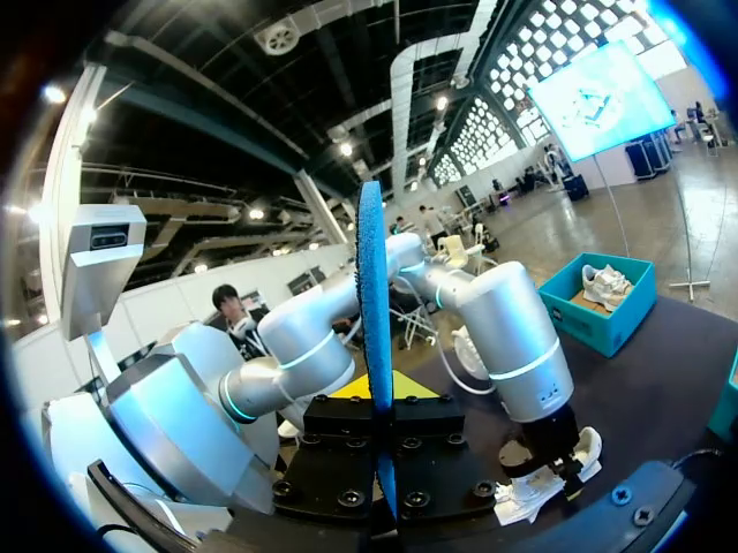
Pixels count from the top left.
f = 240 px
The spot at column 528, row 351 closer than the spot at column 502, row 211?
yes
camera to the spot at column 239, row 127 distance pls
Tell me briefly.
That's 10.4 feet.
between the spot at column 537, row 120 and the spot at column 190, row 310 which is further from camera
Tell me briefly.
The farther one is the spot at column 537, row 120.
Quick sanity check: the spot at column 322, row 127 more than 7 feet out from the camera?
yes
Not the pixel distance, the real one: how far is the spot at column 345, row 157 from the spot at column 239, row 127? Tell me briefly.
Around 11.3 feet, point to point.
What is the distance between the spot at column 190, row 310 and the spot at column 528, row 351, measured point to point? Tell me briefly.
Around 11.4 feet.
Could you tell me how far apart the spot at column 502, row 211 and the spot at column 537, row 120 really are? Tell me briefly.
Around 10.7 feet.
